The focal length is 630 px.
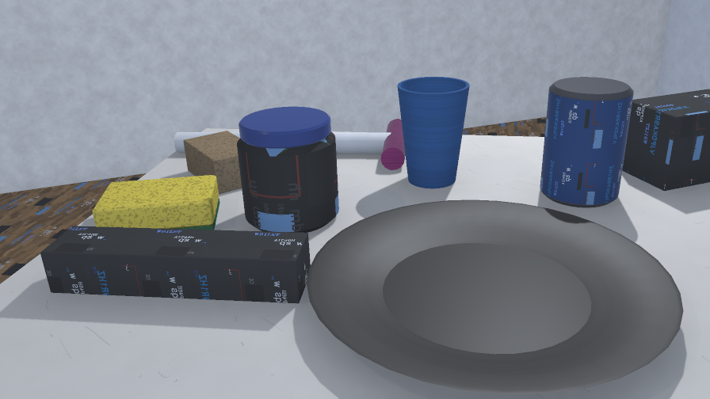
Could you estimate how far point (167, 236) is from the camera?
49.2 cm

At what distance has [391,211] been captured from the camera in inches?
22.01

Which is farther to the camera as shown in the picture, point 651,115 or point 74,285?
point 651,115

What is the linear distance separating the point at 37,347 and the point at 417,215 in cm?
31.3

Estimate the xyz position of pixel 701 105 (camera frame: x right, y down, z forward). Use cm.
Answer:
(34.5, -9.3, 62.7)

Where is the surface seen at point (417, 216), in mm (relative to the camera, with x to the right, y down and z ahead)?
(55, 15, 557)

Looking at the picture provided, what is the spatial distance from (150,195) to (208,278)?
0.507 ft

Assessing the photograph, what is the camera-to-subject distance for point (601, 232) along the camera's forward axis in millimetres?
512

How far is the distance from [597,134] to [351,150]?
0.945 ft

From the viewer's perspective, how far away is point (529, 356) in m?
0.390

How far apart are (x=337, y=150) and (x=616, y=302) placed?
15.57 inches

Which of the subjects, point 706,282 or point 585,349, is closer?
point 585,349

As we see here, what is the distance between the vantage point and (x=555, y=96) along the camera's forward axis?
0.576 meters

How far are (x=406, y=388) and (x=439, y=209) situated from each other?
22.1 cm

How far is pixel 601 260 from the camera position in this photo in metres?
0.484

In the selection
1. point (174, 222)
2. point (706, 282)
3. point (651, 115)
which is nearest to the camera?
point (706, 282)

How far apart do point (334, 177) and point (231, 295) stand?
155 millimetres

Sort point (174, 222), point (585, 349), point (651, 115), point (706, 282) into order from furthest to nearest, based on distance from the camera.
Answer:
point (651, 115)
point (174, 222)
point (706, 282)
point (585, 349)

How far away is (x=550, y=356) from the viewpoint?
0.386 metres

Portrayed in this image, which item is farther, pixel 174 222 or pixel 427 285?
pixel 174 222

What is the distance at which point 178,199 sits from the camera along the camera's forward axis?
57.1 cm

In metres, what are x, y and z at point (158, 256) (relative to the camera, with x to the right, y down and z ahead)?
(-0.145, 0.042, 0.463)

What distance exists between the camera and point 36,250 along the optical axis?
238.8cm
